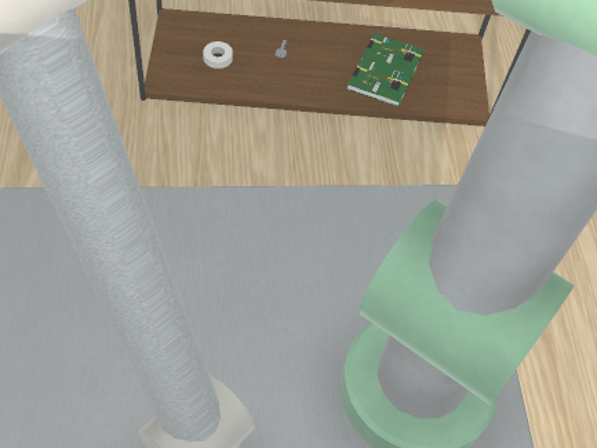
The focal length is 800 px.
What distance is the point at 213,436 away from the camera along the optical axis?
0.50m

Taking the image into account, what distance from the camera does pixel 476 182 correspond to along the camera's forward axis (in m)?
0.44

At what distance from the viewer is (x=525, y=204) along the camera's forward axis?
1.369 feet

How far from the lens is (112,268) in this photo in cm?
37.6

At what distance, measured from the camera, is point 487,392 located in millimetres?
500

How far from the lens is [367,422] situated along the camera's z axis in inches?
24.32

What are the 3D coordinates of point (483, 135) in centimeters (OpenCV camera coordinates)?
(9.8, -4.7, 43.6)

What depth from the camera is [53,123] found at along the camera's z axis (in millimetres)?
315

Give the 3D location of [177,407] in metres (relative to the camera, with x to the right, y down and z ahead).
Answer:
(-0.071, 0.108, 0.464)

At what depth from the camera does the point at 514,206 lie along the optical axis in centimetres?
42.1

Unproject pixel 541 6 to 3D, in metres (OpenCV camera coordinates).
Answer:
(0.101, -0.091, 0.346)

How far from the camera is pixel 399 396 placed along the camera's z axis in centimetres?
60.8
